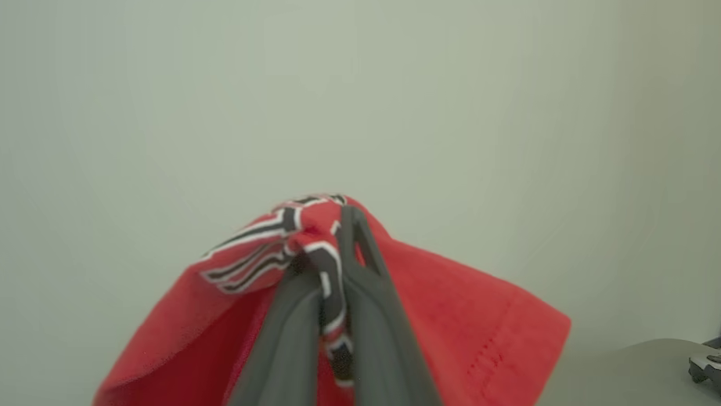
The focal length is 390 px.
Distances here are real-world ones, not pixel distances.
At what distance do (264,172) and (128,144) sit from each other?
21.4cm

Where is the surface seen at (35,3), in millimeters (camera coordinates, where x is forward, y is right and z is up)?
(498, -453, 282)

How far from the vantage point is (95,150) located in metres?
0.555

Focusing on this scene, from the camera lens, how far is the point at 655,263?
0.915 m

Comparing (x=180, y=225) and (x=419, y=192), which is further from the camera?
(x=419, y=192)

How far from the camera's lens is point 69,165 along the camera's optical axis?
54.6 cm

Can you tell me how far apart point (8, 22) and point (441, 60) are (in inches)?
25.88

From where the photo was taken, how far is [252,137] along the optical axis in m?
0.623

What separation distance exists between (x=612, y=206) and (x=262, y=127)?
0.715 meters

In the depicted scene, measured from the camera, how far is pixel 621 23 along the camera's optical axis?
0.763 meters

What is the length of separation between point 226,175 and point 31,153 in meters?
0.290

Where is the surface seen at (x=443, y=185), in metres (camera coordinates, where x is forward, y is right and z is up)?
(0.735, 0.151, 0.033)

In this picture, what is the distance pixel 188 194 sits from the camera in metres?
0.608

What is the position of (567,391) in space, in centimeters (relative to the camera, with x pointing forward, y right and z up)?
(59.4, 31.7, -28.9)

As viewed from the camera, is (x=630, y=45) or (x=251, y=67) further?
(x=630, y=45)

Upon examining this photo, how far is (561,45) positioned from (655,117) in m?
0.269

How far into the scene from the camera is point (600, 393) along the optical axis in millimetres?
588

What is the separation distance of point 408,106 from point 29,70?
584 mm

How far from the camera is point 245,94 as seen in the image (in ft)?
1.997

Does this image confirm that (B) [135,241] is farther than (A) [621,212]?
No

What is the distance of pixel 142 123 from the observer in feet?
1.870
